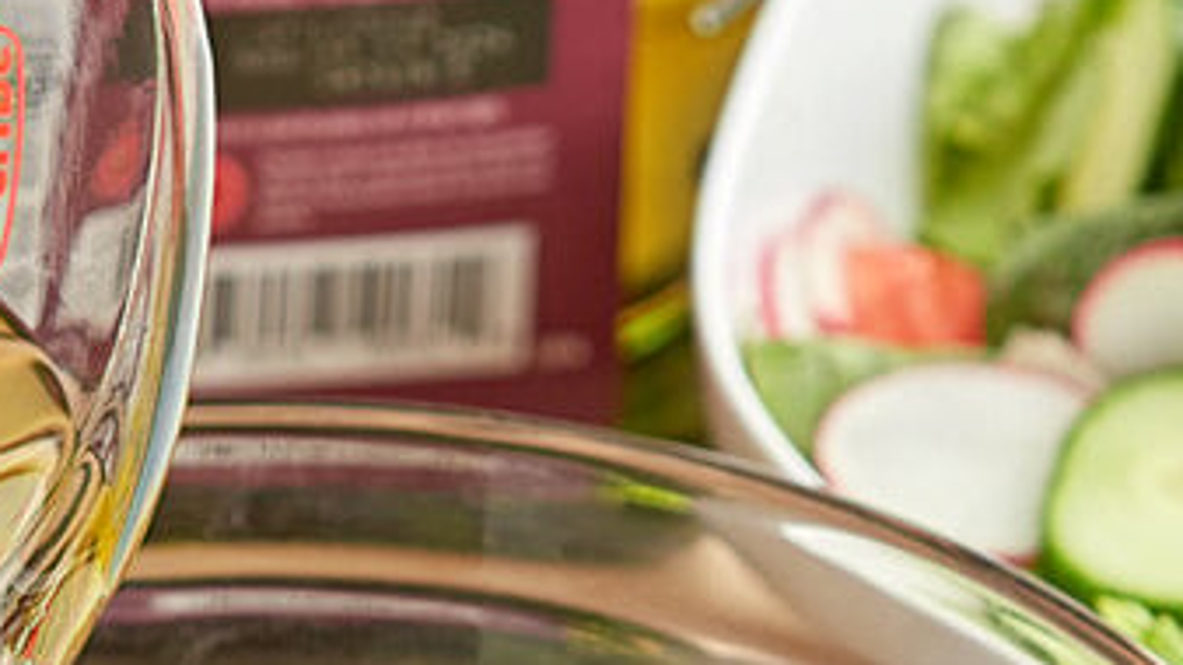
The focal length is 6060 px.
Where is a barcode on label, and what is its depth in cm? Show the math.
Position in the image: (369, 309)
Edges: (204, 327), (533, 292)
Span in the image = sqrt((533 - 204)^2 + (327 - 292)^2) = 331 px
Real span ≈ 3.9 cm
Depth = focal length * real span / span in the image = 6060 * 3.9 / 331 = 71.4 cm
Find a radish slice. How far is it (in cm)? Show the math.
Position in the image: (953, 449)
Edges: (817, 442), (1058, 449)
Span in the image = sqrt((1058 - 817)^2 + (449 - 442)^2) = 241 px
Real span ≈ 2.8 cm
Depth = focal length * real span / span in the image = 6060 * 2.8 / 241 = 70.4 cm
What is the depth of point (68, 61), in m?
0.524
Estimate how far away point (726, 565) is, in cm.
59.0
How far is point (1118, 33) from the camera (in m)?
0.759
